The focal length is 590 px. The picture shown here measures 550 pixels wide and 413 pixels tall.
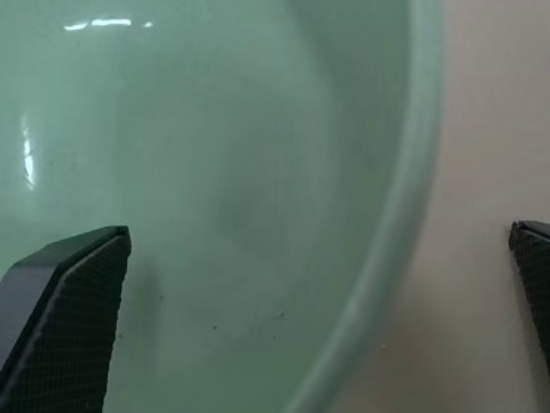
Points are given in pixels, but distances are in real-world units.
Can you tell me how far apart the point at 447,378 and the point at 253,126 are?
0.059m

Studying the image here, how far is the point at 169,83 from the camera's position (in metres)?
0.127

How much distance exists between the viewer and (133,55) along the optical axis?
0.433 feet

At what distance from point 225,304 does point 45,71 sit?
7.3 cm

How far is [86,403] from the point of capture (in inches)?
3.19

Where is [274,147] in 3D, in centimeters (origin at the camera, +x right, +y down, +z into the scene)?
(0.0, -1.2, 11.4)

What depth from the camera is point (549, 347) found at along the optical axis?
0.087m

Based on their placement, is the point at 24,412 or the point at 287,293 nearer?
the point at 24,412

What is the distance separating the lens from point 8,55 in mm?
138

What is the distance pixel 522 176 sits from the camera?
0.326 ft

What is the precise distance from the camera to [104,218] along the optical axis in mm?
130

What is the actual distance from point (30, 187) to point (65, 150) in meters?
0.012

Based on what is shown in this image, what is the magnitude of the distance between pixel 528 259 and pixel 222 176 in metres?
0.059

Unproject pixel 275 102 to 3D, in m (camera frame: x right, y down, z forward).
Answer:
(0.000, -0.021, 0.116)

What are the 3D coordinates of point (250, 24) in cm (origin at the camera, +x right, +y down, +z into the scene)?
(-0.5, -3.8, 12.1)

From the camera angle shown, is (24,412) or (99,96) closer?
(24,412)

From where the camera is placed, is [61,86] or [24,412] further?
[61,86]

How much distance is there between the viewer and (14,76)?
0.138m

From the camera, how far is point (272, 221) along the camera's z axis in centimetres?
11.1

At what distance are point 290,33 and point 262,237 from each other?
0.041 m
